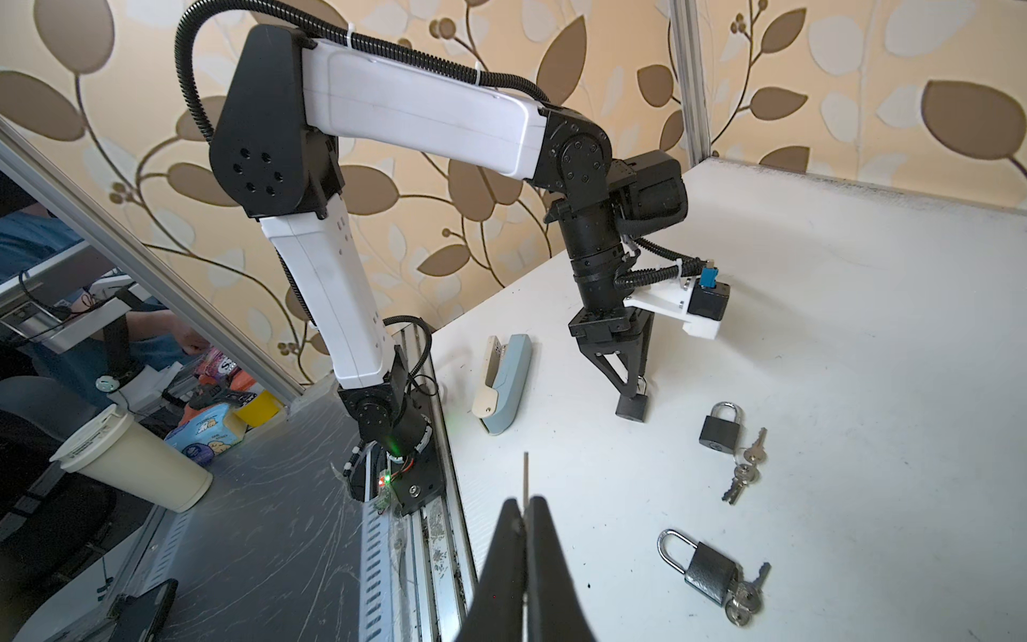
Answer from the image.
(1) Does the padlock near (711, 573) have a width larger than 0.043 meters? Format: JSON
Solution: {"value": false}
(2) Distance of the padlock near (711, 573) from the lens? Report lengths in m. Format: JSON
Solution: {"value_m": 0.283}
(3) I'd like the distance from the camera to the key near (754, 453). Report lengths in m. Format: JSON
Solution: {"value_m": 0.339}
